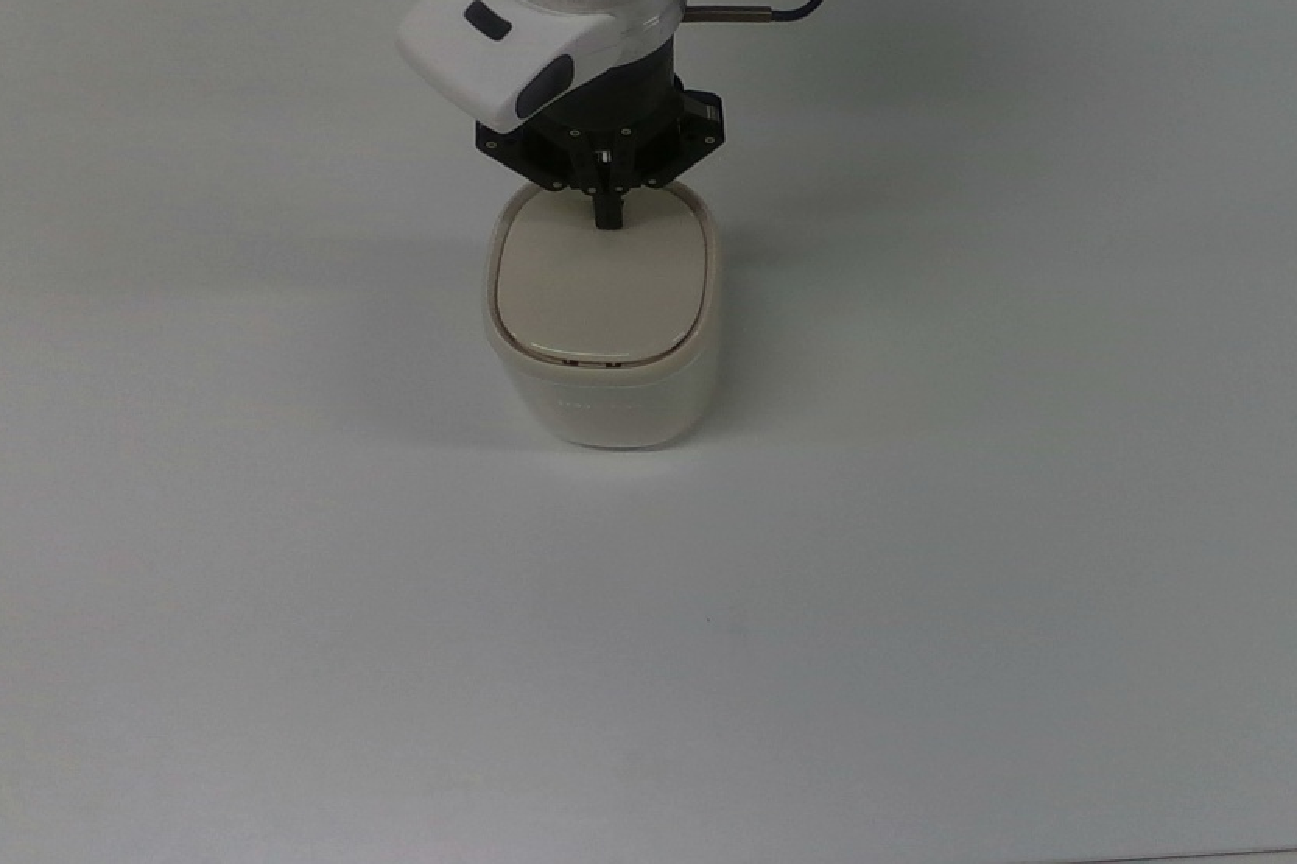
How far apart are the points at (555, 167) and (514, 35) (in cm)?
16.8
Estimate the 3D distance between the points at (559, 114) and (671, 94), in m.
0.06
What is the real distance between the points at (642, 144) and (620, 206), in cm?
6.7
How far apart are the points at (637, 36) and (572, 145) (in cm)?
11.3
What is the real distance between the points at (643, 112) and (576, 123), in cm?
3.2
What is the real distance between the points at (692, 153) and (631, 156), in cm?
3.2
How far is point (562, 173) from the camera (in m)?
0.73
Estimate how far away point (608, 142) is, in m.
0.70
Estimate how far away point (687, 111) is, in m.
0.70
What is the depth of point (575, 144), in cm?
68.8
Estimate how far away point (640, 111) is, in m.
0.65
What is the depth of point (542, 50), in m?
0.57
